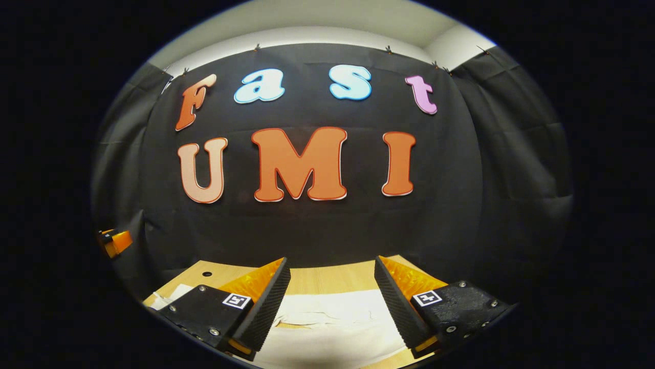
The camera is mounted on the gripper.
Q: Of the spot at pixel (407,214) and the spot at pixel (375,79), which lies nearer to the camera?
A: spot at pixel (375,79)
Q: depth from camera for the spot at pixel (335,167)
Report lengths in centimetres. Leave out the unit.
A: 61.9
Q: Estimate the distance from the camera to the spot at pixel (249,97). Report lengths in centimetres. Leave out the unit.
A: 52.2
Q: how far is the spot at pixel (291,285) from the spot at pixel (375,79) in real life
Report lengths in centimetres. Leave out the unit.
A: 110.7
